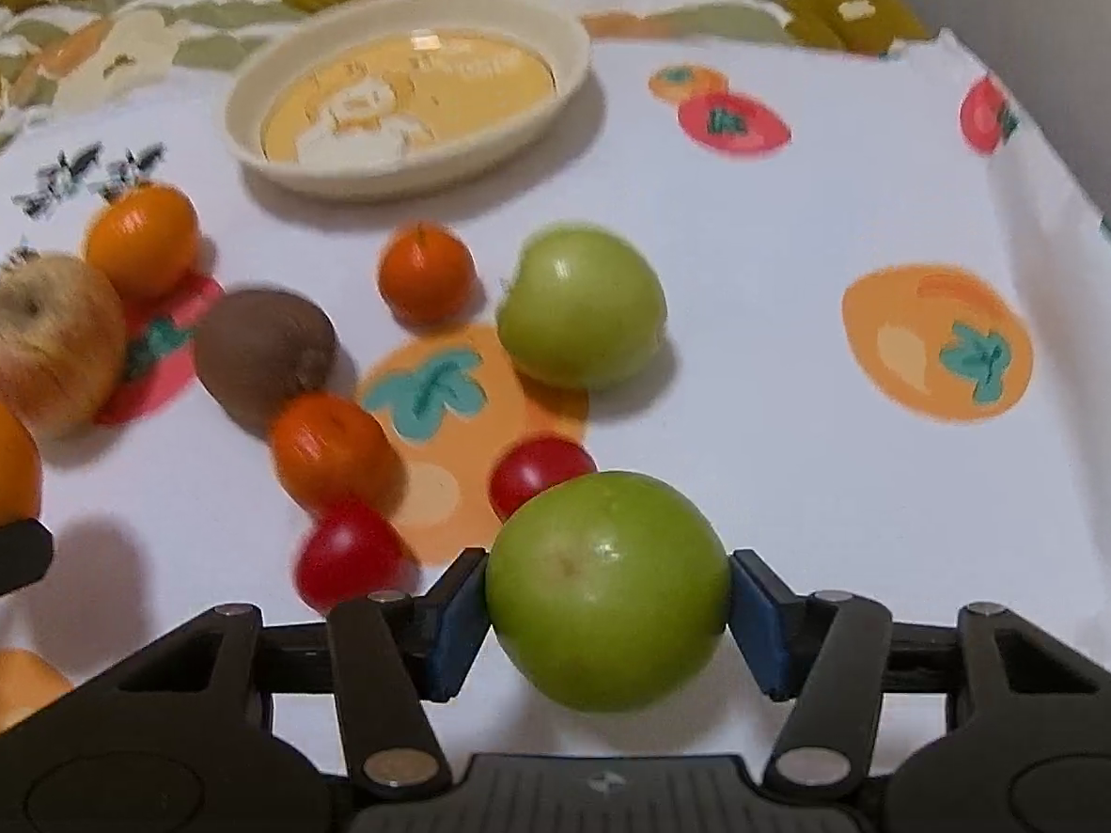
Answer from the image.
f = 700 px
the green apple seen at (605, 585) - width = 1.7 inches
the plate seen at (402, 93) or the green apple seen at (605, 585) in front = the green apple
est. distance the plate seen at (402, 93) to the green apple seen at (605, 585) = 13.0 inches
